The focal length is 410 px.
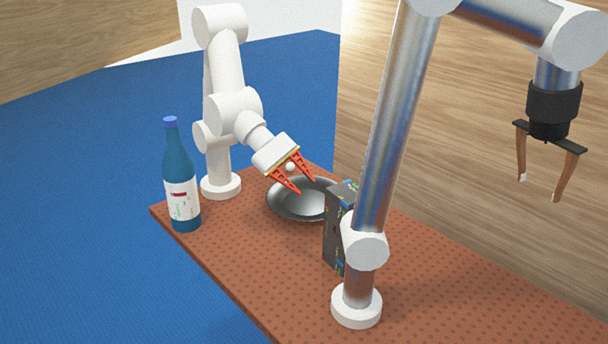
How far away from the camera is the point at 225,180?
1184 millimetres

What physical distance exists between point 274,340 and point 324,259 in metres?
0.23

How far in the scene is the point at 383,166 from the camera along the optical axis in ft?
2.12

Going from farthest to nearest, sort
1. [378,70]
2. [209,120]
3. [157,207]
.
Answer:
[378,70] → [157,207] → [209,120]

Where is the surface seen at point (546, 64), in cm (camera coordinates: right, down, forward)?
(33.8, -15.0, 57.7)

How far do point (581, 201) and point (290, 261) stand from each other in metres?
0.73

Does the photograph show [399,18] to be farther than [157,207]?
No

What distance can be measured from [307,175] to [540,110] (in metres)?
0.43

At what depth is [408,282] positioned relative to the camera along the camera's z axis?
0.92 metres

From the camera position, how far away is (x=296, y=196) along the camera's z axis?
1204 mm

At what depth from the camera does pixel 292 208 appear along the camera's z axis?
1.15 m

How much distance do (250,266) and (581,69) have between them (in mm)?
733

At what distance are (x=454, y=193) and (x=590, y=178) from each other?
1.225 feet

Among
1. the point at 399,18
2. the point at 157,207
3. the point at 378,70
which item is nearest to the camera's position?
the point at 399,18

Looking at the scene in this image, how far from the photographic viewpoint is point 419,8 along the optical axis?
517mm

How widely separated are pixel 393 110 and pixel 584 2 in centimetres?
60.6

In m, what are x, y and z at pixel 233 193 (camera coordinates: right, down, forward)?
(-0.203, 0.063, 1.192)

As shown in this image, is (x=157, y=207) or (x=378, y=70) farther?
(x=378, y=70)

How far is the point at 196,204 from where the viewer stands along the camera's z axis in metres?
1.04

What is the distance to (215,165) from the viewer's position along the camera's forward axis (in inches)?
45.33

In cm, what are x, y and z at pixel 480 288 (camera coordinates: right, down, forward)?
(38.8, 25.7, 91.2)

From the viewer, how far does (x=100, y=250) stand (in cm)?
220.4
